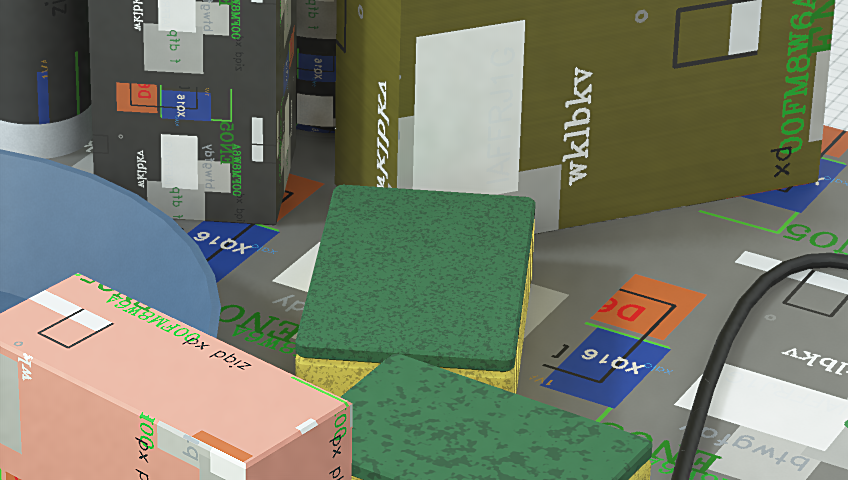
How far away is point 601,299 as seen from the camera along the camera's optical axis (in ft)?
3.704

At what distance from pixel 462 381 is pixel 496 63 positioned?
0.163 meters

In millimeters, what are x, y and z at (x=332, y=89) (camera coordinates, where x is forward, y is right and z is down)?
(1219, -35, -58)

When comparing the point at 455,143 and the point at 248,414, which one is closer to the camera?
the point at 248,414

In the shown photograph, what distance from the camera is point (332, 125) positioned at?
122.7cm

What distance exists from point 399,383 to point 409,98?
15.0cm

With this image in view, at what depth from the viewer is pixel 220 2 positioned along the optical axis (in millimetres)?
1126

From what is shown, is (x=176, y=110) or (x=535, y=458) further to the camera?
(x=176, y=110)

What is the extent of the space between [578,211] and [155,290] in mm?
180

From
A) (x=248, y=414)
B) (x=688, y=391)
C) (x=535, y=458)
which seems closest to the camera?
(x=248, y=414)

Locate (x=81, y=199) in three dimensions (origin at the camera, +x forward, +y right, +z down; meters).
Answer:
(1.105, -0.120, -0.014)

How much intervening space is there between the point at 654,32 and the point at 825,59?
0.250 ft

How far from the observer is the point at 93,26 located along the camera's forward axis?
44.68 inches

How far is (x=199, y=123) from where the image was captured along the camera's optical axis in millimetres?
1151

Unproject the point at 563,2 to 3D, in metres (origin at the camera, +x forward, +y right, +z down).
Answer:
(1.124, 0.050, -0.084)

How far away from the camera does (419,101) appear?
112.0 cm

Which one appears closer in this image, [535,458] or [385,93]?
[535,458]

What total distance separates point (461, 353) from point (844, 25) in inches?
73.10

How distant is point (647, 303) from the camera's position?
3.698ft

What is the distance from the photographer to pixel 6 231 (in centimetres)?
111.7

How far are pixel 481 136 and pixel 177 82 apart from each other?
112 mm

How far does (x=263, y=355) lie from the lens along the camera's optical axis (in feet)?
3.577

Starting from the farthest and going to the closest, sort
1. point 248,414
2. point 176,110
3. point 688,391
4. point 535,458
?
point 176,110 > point 688,391 > point 535,458 > point 248,414
